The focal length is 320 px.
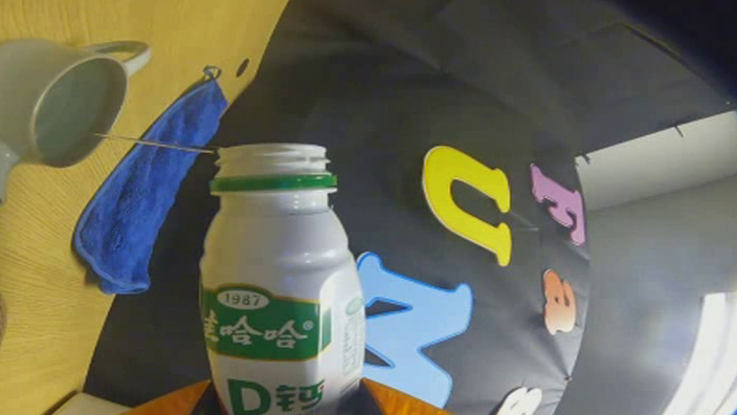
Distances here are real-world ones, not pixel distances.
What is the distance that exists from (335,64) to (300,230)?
74.9cm

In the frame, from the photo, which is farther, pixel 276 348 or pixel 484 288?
pixel 484 288

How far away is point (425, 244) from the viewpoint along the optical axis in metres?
0.662

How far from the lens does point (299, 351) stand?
88 millimetres

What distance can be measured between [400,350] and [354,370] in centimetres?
50.5

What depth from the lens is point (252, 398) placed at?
87mm

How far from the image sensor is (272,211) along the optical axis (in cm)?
9.2

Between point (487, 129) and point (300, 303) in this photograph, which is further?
point (487, 129)

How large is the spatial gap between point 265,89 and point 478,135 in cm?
54.5

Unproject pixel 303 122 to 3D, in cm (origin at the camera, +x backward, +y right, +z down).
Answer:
(-64.8, -12.3, -21.2)

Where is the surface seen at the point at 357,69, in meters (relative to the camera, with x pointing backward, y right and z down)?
(-0.724, 0.010, -0.402)

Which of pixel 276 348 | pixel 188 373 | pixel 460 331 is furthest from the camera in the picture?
pixel 460 331

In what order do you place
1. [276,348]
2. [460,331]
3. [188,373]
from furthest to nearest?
[460,331]
[188,373]
[276,348]

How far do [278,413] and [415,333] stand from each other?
53.1 cm

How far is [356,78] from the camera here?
0.719m

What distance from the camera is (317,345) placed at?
91mm

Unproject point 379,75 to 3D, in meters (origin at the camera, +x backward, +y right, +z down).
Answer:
(-0.731, 0.062, -0.384)

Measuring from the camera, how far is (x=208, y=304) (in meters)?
0.087

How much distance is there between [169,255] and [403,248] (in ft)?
1.438

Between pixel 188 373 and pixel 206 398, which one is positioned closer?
pixel 206 398

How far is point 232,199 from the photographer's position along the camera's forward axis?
93 mm

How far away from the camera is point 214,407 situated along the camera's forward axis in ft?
0.326

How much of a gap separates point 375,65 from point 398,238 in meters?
0.501
